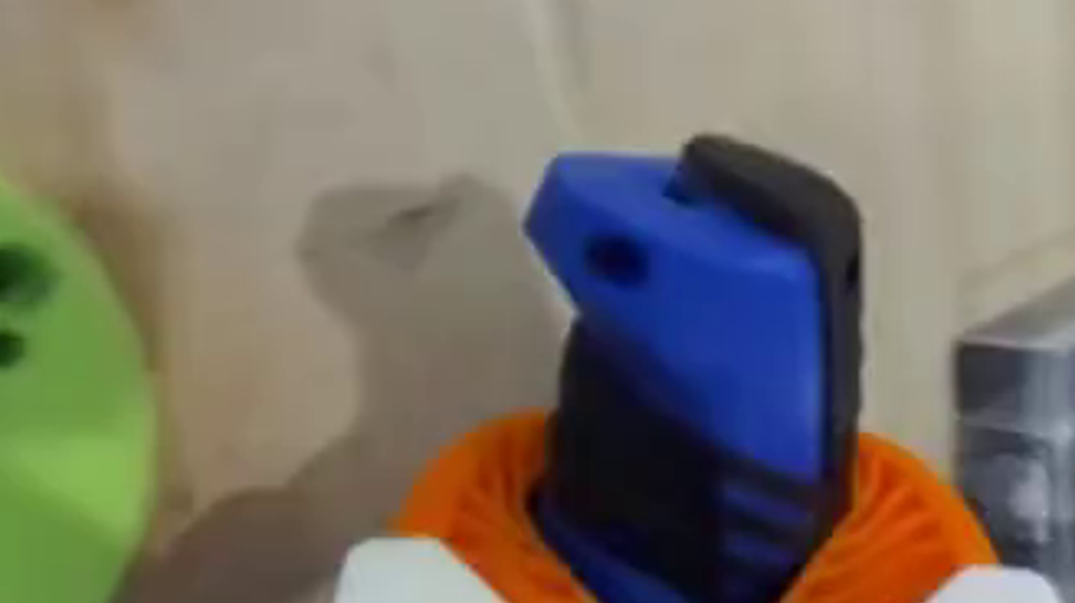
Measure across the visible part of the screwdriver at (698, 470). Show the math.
Real size ~ 4.2 cm
Edge pixels: (542, 470), (850, 470)
Size in the image = 850 - 542 = 308 px
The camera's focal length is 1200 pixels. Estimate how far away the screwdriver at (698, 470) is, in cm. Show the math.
Depth = focal length * real size / size in the image = 1200 * 4.2 / 308 = 16.4 cm
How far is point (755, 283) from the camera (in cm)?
14.5
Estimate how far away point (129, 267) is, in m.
0.177
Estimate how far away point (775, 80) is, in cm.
27.6
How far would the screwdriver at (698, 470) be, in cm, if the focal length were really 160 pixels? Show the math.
Depth = focal length * real size / size in the image = 160 * 4.2 / 308 = 2.2 cm
